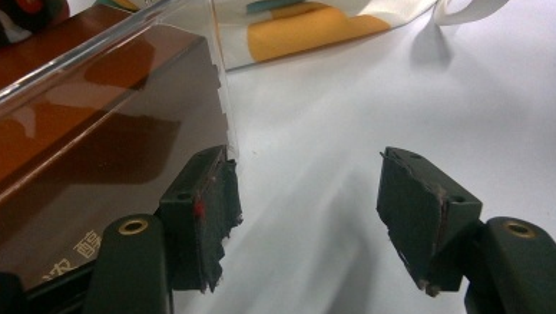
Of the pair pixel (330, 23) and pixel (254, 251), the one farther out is pixel (330, 23).
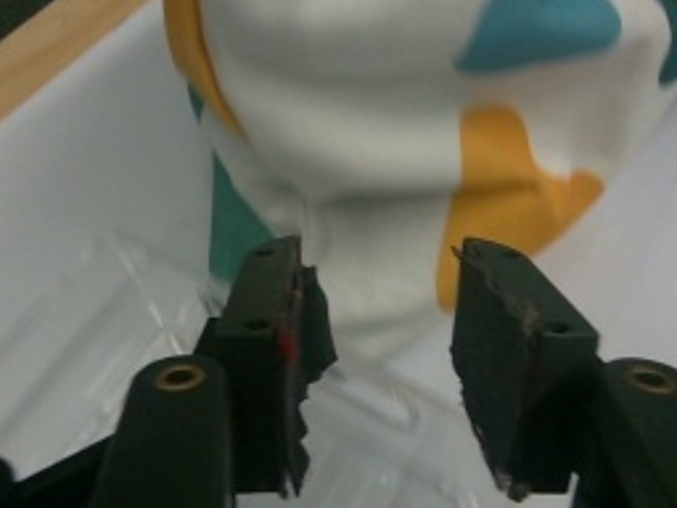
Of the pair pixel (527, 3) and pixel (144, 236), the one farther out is pixel (144, 236).
